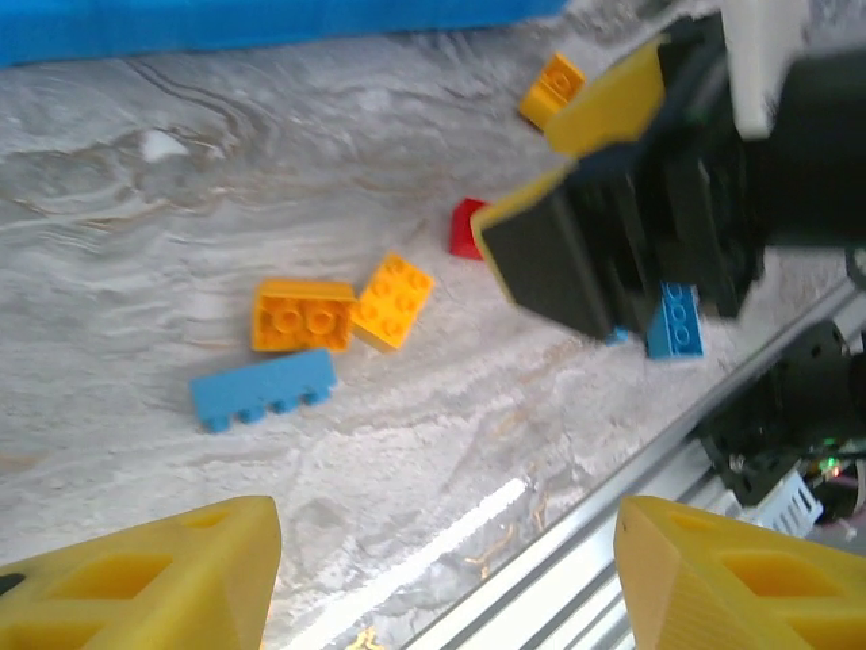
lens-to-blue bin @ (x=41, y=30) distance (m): 0.234
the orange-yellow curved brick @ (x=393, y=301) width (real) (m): 0.032
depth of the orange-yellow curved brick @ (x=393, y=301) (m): 0.292
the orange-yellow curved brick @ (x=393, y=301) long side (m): 0.050
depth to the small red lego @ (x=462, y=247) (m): 0.322
